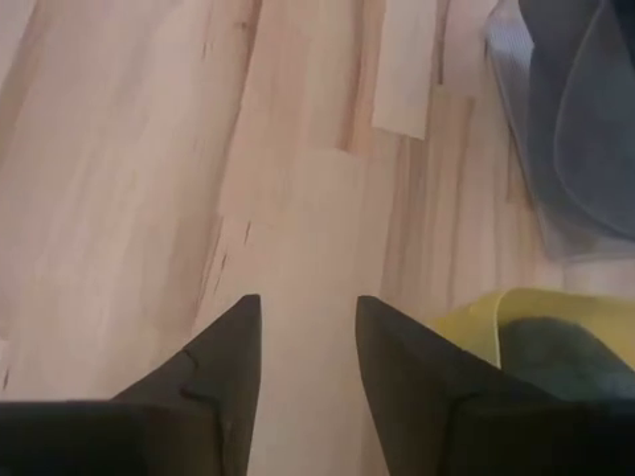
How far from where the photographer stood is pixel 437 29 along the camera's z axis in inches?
13.84

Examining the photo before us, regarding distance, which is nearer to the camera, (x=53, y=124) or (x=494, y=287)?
(x=53, y=124)

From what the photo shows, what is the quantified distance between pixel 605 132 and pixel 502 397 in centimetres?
27.4

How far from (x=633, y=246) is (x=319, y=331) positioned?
0.209 meters

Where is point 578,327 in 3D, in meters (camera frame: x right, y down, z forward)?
(0.165, 0.057, 0.289)

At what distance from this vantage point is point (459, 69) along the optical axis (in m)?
0.349

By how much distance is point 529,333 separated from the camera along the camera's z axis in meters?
0.280

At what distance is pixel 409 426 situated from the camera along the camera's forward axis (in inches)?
3.09

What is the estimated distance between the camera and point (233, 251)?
256 millimetres

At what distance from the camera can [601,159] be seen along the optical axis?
284mm

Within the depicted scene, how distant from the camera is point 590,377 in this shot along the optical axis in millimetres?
261

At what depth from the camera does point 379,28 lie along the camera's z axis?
334mm

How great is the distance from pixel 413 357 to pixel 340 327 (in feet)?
0.639

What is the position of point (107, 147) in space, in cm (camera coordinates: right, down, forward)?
(-12.6, -5.4, 24.6)

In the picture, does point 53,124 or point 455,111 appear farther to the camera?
point 455,111

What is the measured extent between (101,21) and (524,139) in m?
0.312

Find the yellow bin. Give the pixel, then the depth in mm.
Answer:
(475, 324), 240 mm
